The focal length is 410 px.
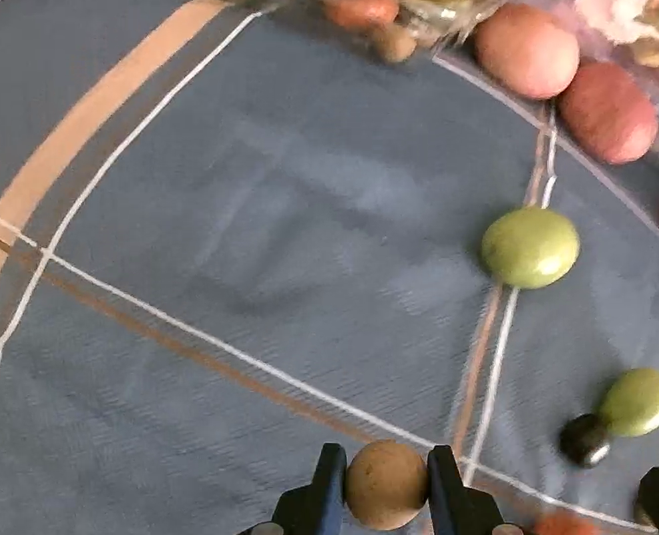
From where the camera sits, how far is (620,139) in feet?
0.74

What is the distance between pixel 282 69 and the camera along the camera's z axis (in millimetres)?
204

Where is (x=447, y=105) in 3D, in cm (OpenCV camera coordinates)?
(6.6, -9.9, 22.5)

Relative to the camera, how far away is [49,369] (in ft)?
0.42

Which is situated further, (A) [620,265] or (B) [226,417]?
(A) [620,265]

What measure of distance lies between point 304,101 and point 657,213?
0.951 feet

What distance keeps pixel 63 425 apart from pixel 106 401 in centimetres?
2.1

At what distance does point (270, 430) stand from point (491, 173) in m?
0.17

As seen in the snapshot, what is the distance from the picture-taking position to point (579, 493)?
0.16m

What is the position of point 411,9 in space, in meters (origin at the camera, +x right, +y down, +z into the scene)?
(0.037, -0.139, 0.183)

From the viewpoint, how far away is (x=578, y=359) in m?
0.19

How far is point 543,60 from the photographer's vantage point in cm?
21.9

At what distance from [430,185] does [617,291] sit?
0.14 meters

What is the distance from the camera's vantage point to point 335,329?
0.16 meters

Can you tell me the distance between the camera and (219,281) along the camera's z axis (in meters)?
0.16

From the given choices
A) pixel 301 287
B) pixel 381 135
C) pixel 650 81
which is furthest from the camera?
pixel 650 81

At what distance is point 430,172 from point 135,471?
7.36 inches

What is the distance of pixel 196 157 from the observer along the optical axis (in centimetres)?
17.4

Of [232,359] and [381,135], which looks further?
[381,135]

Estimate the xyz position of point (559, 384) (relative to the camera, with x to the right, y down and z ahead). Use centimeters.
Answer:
(11.7, 5.6, 18.0)

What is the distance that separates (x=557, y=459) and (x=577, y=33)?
0.31m

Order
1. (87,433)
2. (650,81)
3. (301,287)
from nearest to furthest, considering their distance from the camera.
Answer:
(87,433)
(301,287)
(650,81)

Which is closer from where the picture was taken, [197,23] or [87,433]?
[87,433]
